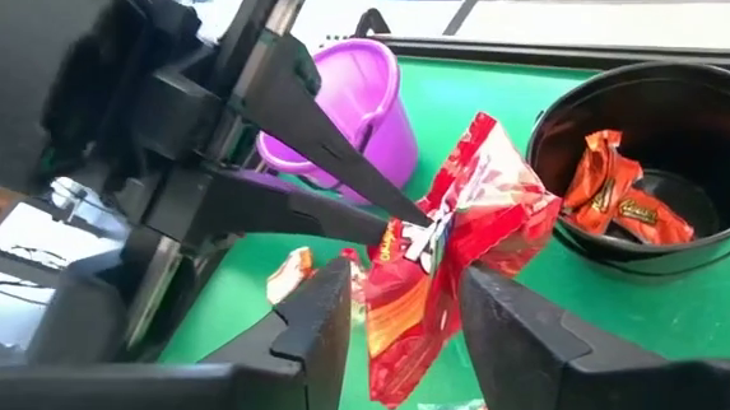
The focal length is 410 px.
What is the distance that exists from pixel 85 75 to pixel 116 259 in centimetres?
7.0

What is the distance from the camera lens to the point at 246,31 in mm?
133

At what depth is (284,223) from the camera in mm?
141

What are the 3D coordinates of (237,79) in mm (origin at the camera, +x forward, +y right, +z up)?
(136, -41, 41)

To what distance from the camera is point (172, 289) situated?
0.548 feet

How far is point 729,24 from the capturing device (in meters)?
1.259

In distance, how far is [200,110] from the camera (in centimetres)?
12.6

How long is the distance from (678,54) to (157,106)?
1.527ft

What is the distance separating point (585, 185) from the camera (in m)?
0.341

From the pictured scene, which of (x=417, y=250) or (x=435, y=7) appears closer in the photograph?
(x=417, y=250)

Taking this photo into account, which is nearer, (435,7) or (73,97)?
(73,97)

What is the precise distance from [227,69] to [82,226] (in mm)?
2847

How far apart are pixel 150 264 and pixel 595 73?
0.467 meters

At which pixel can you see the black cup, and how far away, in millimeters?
[659, 162], 344 millimeters

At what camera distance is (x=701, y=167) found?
12.58 inches

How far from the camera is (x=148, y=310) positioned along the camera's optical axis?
153mm

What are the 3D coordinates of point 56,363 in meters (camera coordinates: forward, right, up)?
(0.130, -0.096, -0.050)

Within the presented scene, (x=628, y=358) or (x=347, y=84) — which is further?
(x=347, y=84)
